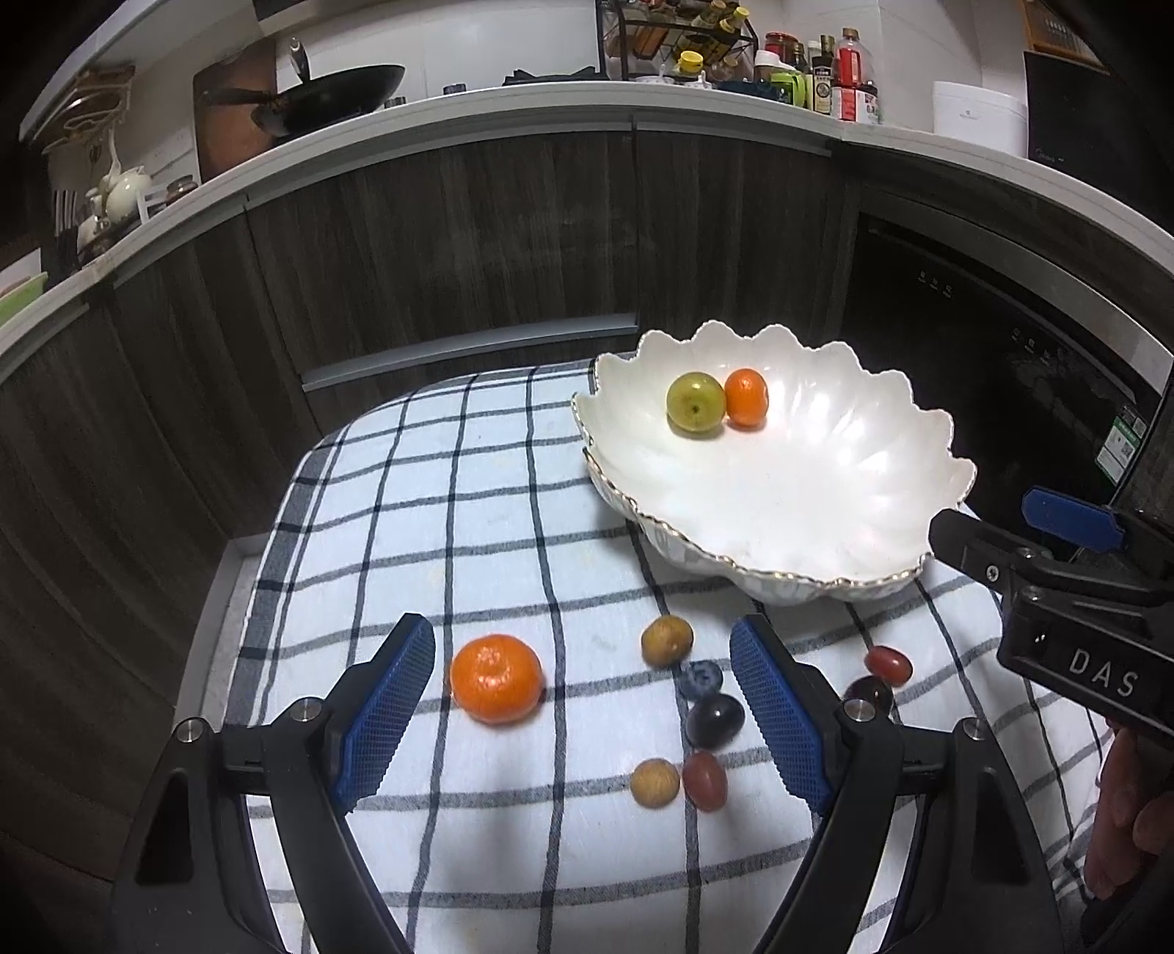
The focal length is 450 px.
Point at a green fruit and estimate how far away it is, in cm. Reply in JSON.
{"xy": [695, 402], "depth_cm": 32.9}
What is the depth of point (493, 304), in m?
0.640
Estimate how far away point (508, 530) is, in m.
0.298
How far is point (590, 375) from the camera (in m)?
0.437
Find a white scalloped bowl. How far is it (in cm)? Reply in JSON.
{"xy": [821, 501], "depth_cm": 29.3}
